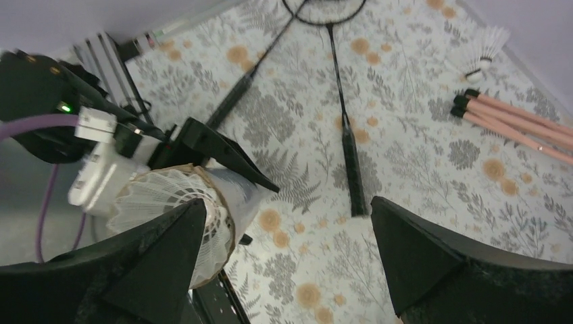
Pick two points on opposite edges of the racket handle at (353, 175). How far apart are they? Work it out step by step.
Real size ≈ 16.6 cm
Endpoints: (348, 128), (359, 215)
Size in the image = √((359 − 348)² + (215 − 128)²) = 88 px
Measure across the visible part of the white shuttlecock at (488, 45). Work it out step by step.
Real size ≈ 4.7 cm
Endpoints: (478, 38), (498, 52)
Size in the image = √((498 − 478)² + (52 − 38)²) = 24 px
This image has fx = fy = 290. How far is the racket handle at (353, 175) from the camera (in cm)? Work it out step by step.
Depth = focal length × real size ÷ size in the image = 290 × 16.6 ÷ 88 = 54.7 cm
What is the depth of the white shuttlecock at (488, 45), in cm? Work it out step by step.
Depth = focal length × real size ÷ size in the image = 290 × 4.7 ÷ 24 = 56.8 cm
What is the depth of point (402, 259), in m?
0.107
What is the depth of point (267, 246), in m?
0.532
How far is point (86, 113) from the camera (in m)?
0.177
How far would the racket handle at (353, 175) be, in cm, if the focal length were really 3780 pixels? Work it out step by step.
Depth = focal length × real size ÷ size in the image = 3780 × 16.6 ÷ 88 = 713.0 cm
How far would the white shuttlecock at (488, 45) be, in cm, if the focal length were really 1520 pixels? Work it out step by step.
Depth = focal length × real size ÷ size in the image = 1520 × 4.7 ÷ 24 = 297.7 cm
